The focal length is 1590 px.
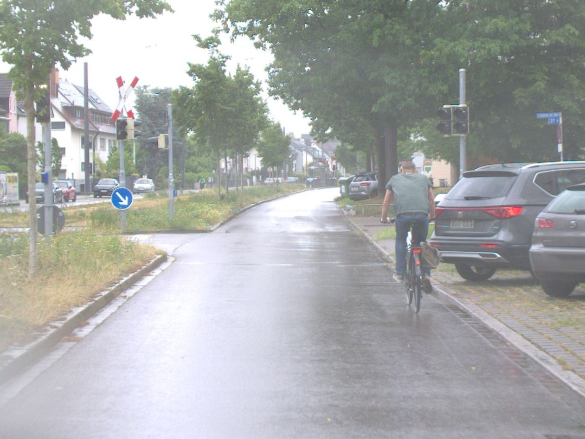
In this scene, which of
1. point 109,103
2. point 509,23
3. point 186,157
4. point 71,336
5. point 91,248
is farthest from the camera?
point 509,23

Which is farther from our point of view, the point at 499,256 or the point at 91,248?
the point at 91,248

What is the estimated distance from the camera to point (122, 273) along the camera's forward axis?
831 inches

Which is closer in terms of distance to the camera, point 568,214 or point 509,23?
point 568,214

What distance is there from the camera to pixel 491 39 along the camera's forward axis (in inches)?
2202

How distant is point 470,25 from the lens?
57.5m

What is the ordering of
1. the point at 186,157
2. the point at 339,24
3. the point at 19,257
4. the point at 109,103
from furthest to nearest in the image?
the point at 339,24 → the point at 186,157 → the point at 109,103 → the point at 19,257

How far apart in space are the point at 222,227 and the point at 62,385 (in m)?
32.0

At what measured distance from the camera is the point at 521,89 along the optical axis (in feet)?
201

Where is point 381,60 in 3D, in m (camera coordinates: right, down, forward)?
(3.43, -6.09, 61.15)

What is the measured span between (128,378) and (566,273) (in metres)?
7.90

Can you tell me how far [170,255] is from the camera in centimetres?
2760

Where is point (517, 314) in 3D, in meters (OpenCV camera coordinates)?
(2.44, 1.02, 17.25)

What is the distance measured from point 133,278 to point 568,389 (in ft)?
32.5

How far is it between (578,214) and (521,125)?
4535cm

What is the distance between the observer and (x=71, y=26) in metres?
20.0

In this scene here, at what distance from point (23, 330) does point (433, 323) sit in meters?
5.28

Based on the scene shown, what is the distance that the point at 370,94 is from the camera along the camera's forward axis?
206 feet

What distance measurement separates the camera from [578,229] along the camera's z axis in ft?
61.6

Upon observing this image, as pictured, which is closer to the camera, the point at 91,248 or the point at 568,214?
the point at 568,214

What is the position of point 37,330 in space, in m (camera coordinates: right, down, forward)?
(-2.26, 0.98, 14.09)

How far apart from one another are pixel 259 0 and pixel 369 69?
190 inches

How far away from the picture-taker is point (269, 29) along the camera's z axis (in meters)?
58.6
